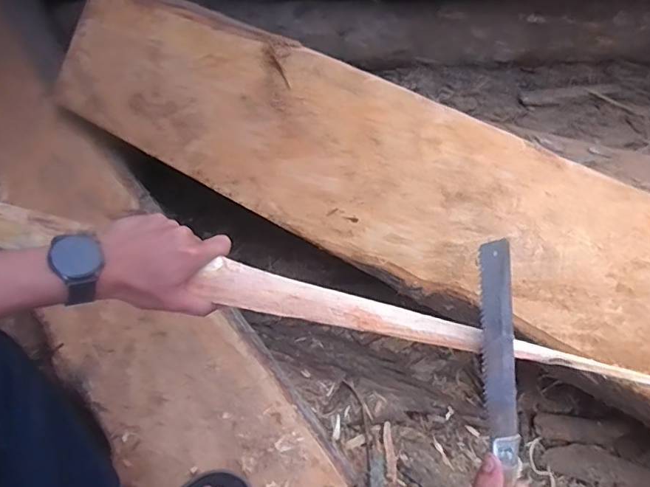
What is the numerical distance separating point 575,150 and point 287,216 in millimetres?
626

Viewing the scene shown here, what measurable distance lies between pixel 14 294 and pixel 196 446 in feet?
1.370

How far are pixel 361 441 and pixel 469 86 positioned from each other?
898 mm

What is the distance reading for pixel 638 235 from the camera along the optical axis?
2.291ft

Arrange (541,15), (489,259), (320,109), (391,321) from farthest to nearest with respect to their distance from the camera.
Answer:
(541,15)
(320,109)
(391,321)
(489,259)

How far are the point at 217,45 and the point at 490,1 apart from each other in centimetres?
72.4

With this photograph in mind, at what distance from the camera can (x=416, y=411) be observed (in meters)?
0.923

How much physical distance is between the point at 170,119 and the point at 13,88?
0.415m

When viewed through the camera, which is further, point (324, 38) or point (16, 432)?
point (324, 38)

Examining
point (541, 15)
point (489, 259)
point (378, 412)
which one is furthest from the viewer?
point (541, 15)

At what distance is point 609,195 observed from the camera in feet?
2.315

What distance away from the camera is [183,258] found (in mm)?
474

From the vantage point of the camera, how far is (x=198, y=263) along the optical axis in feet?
1.578

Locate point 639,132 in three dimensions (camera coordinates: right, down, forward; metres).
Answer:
(0.728, -0.258, 1.222)

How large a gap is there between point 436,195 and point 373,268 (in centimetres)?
14.6

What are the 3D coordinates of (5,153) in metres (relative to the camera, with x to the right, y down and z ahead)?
(-0.640, -0.180, 0.995)

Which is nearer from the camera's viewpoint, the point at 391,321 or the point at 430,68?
the point at 391,321

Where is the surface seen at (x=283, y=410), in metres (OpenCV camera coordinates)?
(-0.061, 0.242, 0.736)

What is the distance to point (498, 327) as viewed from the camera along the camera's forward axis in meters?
0.411

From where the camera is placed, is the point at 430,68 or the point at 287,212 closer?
the point at 287,212

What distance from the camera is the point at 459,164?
75.7 centimetres

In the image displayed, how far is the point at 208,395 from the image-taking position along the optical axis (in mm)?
760

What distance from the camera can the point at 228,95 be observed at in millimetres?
873
